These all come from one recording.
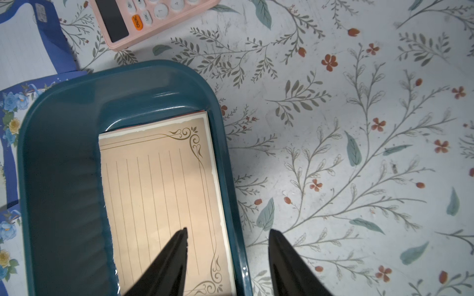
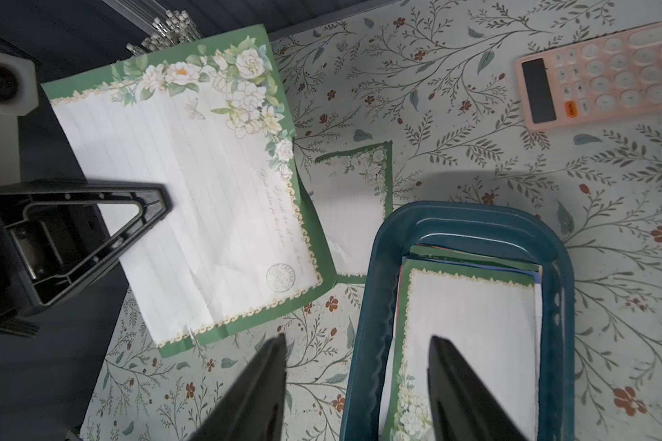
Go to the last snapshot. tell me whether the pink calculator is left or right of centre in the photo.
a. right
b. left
a
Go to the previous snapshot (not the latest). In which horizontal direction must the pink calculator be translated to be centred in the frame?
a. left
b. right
b
